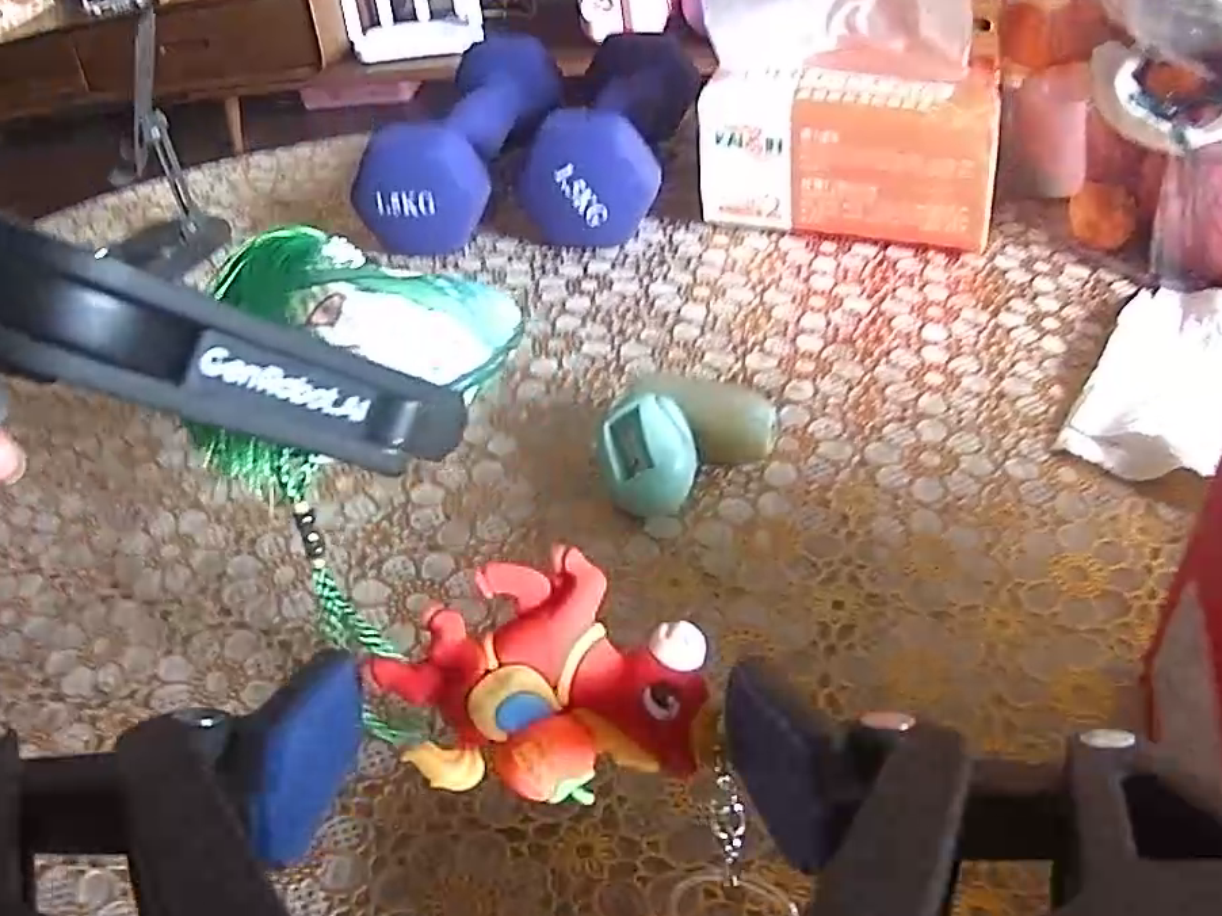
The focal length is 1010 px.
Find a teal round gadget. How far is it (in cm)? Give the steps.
Pixel: (642, 447)
Endpoints: (628, 396), (668, 515)
Size in the image = √((668 − 628)² + (515 − 396)²) = 126 px
Actual size ≈ 3.9 cm
Depth = focal length × actual size / size in the image = 1010 × 3.9 / 126 = 31.3 cm
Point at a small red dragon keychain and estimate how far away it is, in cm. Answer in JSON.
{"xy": [538, 698], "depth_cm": 13.3}
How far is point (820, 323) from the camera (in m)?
0.39
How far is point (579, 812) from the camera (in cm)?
23.9
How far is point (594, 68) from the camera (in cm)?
52.2
